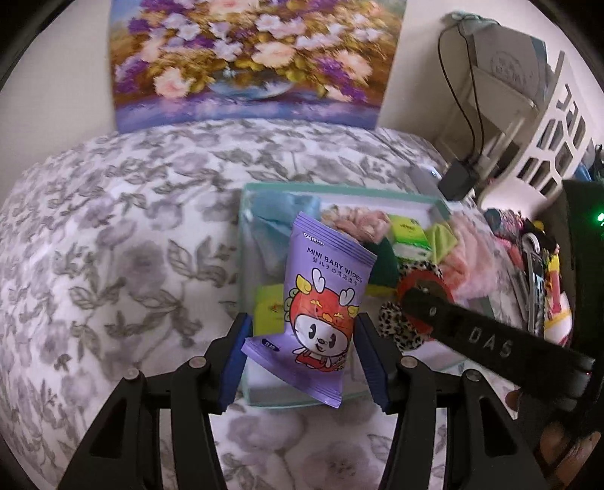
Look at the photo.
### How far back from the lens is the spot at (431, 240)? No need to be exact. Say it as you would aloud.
twenty-four centimetres

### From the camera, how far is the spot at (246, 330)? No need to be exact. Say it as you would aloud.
ten centimetres

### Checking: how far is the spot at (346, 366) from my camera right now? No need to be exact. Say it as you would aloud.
nineteen centimetres

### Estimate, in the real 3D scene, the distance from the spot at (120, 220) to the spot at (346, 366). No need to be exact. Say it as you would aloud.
thirty-two centimetres

